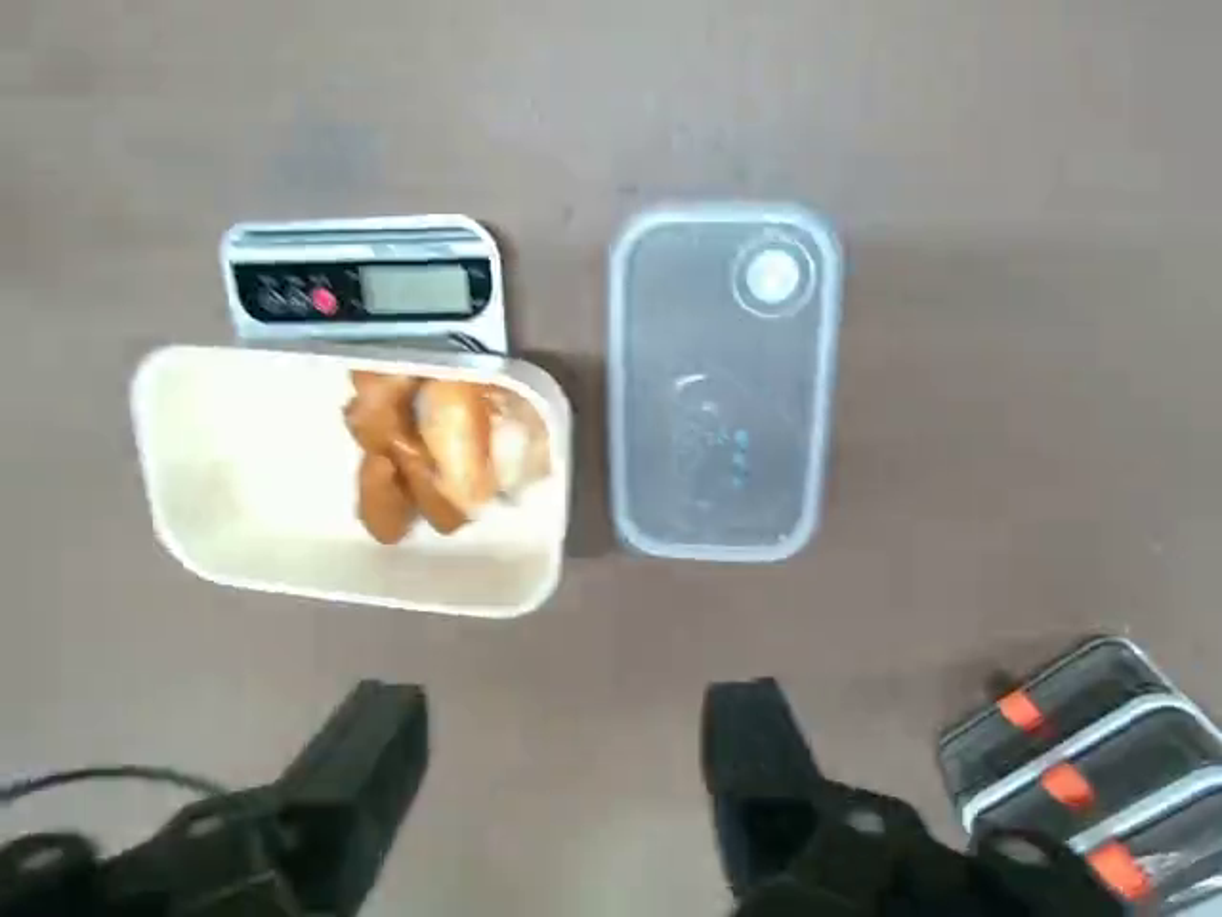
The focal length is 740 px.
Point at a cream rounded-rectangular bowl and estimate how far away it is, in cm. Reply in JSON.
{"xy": [249, 449], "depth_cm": 39.6}
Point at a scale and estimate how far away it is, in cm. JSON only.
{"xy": [379, 277], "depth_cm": 37.1}
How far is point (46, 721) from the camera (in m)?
0.55
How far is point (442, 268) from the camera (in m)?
0.36
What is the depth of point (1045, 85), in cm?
31.9
